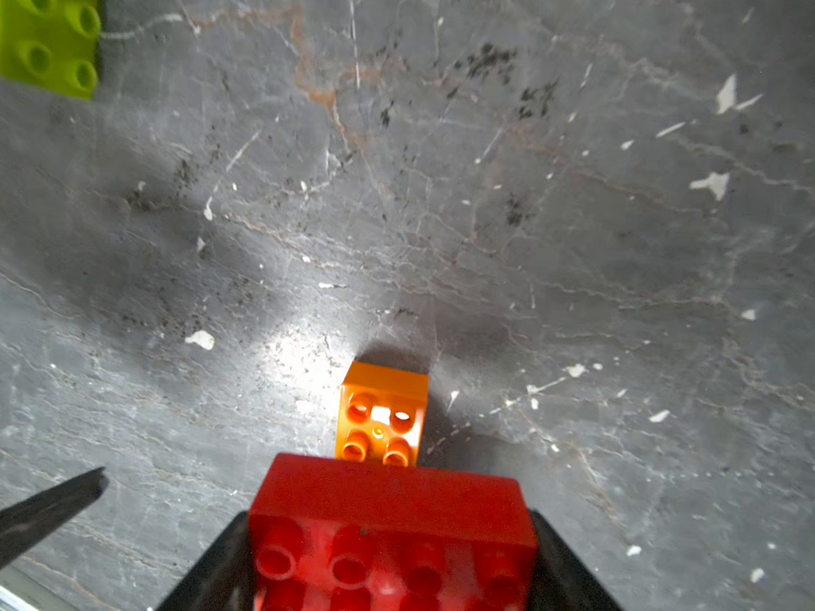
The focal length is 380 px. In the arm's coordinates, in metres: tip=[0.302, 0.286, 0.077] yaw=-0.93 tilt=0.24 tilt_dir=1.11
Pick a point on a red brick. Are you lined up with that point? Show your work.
Red brick: at (390, 494)
Going straight down, the gripper lands at: (395, 529)
Offset right in the picture ≈ -0.001 m
Offset up in the picture ≈ 0.012 m
Picture right, in the arm's axes = (cos(yaw), sin(yaw)) = (cos(-0.93), sin(-0.93)) = (0.598, -0.802)
Picture up, in the arm's axes = (-sin(yaw), cos(yaw)) = (0.802, 0.598)
Move = offset right × picture right + offset up × picture up = -0.001 × (0.598, -0.802) + 0.012 × (0.802, 0.598) = (0.009, 0.008) m
Target = tip + move = (0.302, 0.286) + (0.009, 0.008) = (0.311, 0.294) m
Length of the move = √(0.009² + 0.008²) = 0.012 m
Lined up (within 0.02 m)? 0.012 < 0.02, so yes
